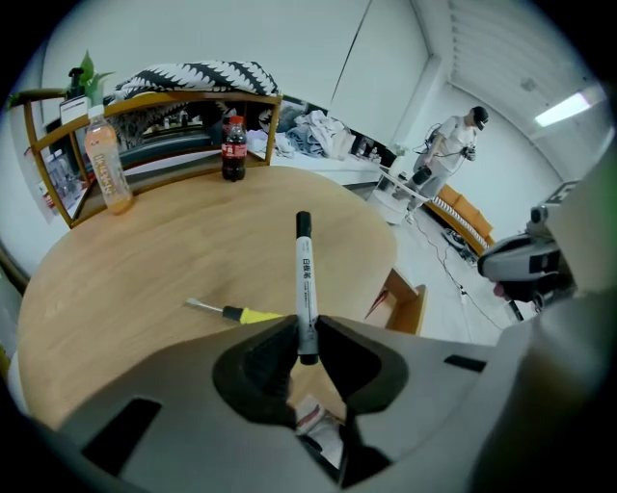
Estimate depth: pixel [219, 135].
[1] 58.9 centimetres [2] 27.7 centimetres
[1]

camera to the black cap @ [304, 225] distance pls
[1] 14.5 centimetres [2] 54.7 centimetres [3] 28.2 centimetres [4] 7.5 centimetres
[1]

Which lies at a shorter distance from the camera: the cola bottle @ [232, 149] or pixel [280, 269]?
[1] the cola bottle @ [232, 149] [2] pixel [280, 269]
[2]

